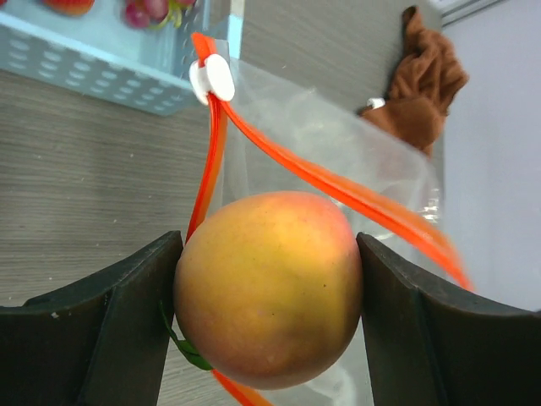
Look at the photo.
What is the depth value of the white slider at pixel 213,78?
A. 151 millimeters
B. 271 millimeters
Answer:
A.
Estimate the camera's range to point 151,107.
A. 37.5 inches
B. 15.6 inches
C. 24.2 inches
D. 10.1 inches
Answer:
D.
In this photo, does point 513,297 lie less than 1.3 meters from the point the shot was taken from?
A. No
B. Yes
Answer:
B.
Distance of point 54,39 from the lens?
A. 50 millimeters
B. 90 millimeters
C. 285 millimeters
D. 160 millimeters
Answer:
D.
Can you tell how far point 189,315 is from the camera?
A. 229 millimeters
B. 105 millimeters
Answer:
B.
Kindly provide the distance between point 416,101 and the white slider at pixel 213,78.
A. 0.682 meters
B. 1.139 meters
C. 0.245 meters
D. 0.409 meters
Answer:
D.
